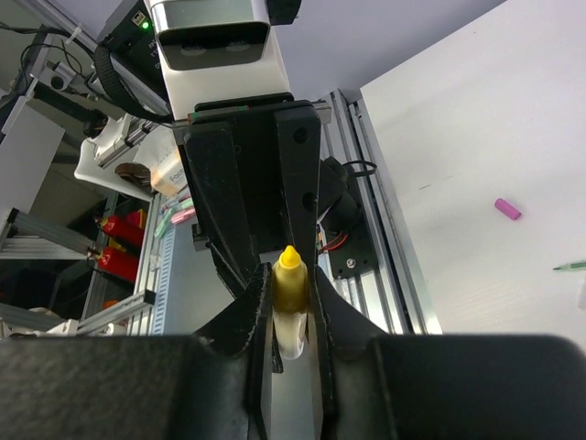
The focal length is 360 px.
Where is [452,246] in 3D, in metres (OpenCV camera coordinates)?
(0.199, 0.028, 0.455)

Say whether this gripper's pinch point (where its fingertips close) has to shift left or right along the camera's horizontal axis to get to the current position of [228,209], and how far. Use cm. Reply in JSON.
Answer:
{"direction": "left", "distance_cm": 3.1}

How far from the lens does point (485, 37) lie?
57.3 centimetres

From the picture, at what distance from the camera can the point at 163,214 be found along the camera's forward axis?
35.22 inches

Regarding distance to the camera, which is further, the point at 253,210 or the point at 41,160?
the point at 41,160

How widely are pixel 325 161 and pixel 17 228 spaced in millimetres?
2049

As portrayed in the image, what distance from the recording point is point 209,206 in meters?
0.17

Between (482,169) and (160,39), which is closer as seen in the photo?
(160,39)

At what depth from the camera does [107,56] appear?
20.4cm

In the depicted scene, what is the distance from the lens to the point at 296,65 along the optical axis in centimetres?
68.4

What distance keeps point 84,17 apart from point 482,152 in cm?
65.4

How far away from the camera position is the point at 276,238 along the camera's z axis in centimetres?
22.2

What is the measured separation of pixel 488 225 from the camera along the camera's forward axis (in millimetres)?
440

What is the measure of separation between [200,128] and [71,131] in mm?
2676

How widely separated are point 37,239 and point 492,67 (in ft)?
7.53

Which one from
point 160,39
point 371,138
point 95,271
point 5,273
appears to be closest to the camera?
point 160,39

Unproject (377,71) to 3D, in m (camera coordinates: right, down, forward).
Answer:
(0.161, -0.301, 0.708)

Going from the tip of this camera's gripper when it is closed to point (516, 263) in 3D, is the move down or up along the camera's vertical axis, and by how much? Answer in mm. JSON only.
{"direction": "down", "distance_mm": 25}

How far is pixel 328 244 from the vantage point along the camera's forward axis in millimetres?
554

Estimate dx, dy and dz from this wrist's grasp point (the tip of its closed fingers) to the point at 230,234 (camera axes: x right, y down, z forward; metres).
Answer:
(-0.030, -0.014, 0.024)

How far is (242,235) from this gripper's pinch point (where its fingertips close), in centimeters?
3.8

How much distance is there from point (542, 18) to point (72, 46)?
754 mm

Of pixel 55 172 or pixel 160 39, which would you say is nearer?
pixel 160 39

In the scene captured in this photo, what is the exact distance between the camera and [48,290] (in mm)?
2369

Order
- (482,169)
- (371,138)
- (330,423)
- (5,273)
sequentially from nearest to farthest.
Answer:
(330,423)
(482,169)
(371,138)
(5,273)

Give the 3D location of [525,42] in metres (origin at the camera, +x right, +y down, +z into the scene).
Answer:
(0.339, -0.269, 0.527)

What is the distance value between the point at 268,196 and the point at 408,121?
0.46 m
